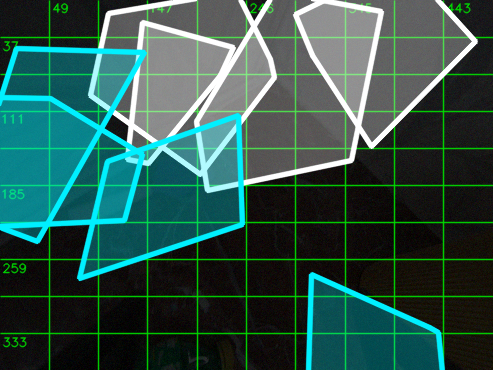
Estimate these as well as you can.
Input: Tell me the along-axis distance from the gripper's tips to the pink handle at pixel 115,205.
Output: 18.8cm.
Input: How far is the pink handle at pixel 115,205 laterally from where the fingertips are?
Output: Left 18.3cm.
